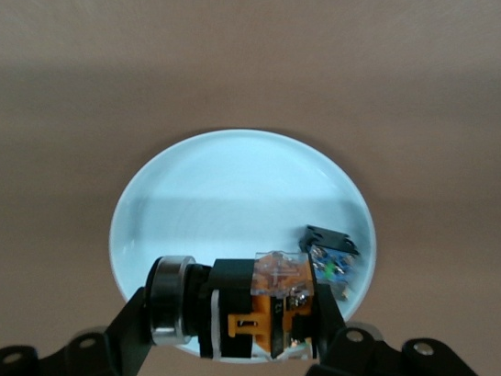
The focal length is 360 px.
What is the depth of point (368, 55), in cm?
22.1
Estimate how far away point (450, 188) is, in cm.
24.8
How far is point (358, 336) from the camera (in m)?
0.11
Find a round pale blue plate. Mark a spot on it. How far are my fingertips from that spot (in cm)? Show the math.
Where the fingertips would meet: pixel (234, 299), depth ≈ 16.4 cm
Round pale blue plate: pixel (227, 193), depth ≈ 24.7 cm
Forward = object depth − fingertip depth = 24.7 − 16.4 = 8.3 cm
Right of the fingertips ≈ -1.0 cm
Down from the fingertips ≈ -4.3 cm
Total distance = √(forward² + right² + down²) = √(8.3² + (-1.0)² + (-4.3)²) = 9.4 cm
